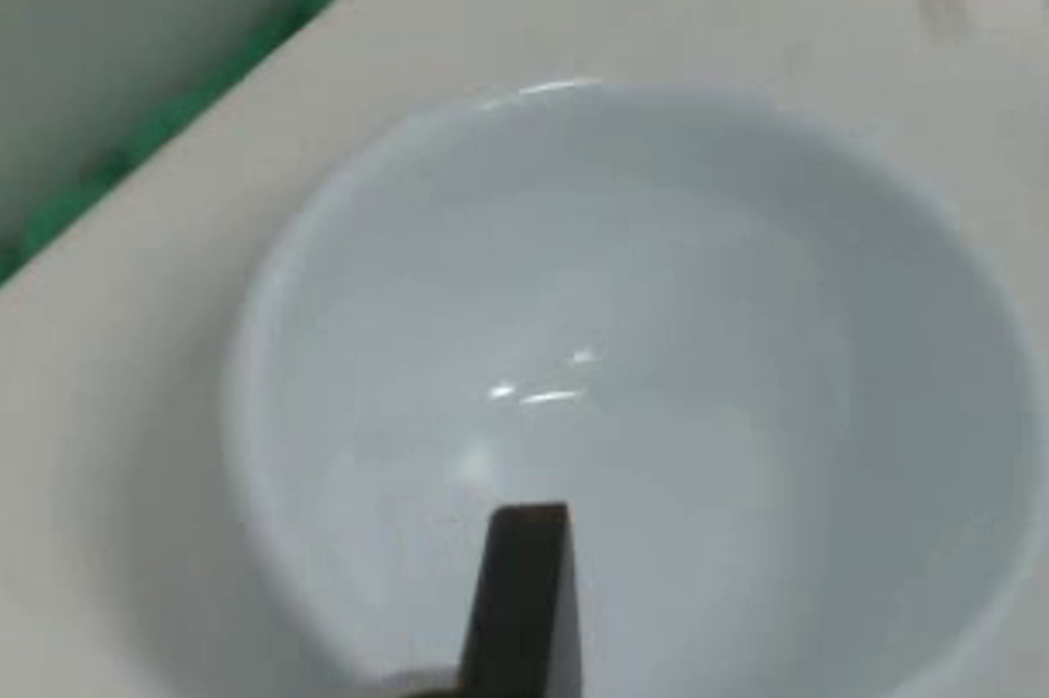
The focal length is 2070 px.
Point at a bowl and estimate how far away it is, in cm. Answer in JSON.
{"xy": [634, 428], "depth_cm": 42.1}
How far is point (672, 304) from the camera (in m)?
0.417
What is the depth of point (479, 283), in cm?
40.4
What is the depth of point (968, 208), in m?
0.483
